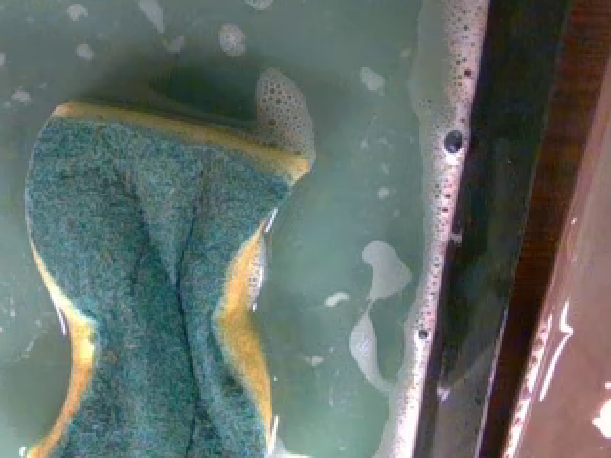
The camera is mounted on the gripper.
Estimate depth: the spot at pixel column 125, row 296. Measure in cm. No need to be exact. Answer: 16 cm
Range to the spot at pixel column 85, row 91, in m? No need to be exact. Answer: 0.17 m
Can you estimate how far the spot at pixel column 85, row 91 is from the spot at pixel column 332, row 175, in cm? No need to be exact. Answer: 7 cm
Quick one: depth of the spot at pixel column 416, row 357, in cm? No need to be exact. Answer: 20 cm
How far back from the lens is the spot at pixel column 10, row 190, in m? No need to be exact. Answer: 0.18 m
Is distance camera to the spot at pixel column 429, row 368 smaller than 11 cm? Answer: no
